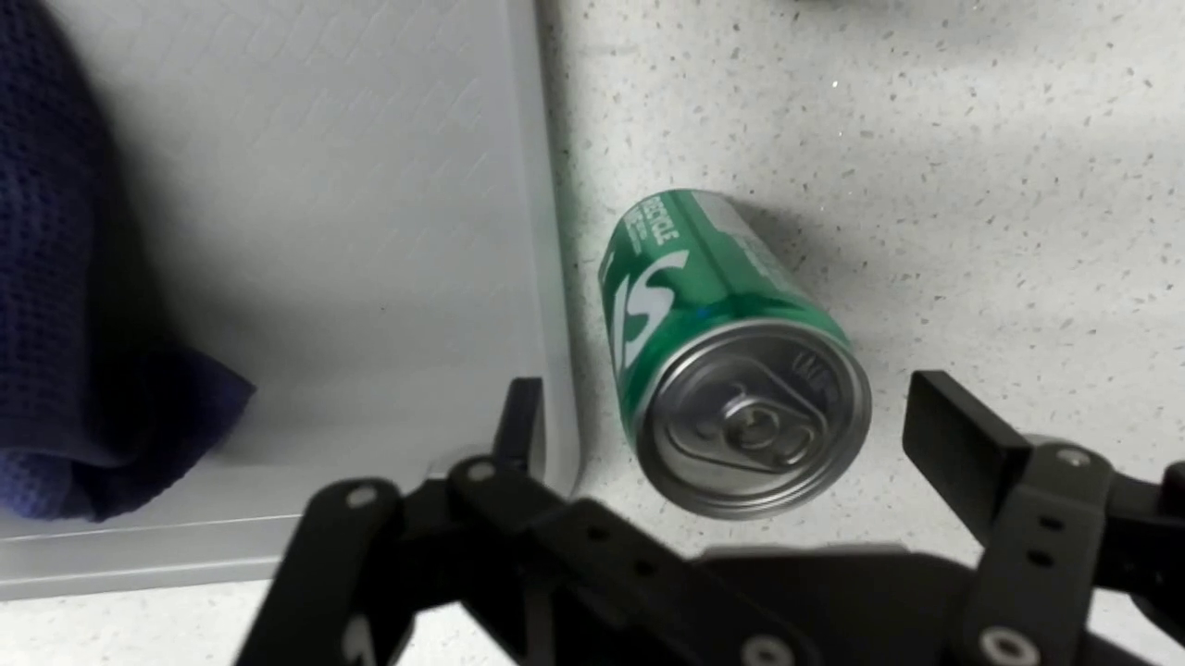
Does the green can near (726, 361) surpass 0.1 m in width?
No.
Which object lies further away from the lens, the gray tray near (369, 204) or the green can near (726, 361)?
gray tray
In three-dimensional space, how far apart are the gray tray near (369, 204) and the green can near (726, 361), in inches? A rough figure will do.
6
